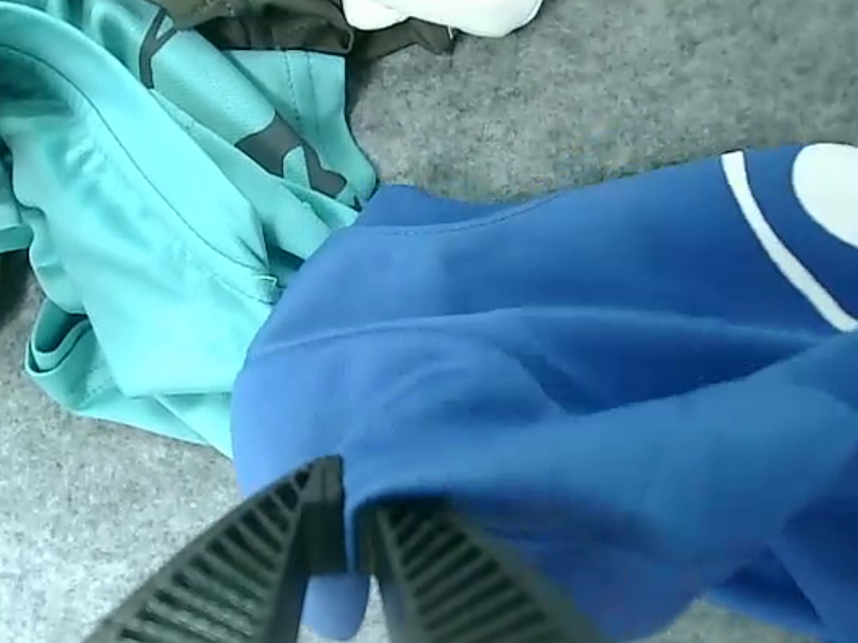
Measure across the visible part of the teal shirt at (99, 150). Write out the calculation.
Real size ~ 12.0 cm
Opposite edges: (28, 371), (147, 3)
Size in the image = sqrt((147 - 28)**2 + (371 - 3)**2) = 387 px
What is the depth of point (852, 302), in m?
0.180
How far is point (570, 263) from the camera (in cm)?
18.4
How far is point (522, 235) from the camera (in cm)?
18.8
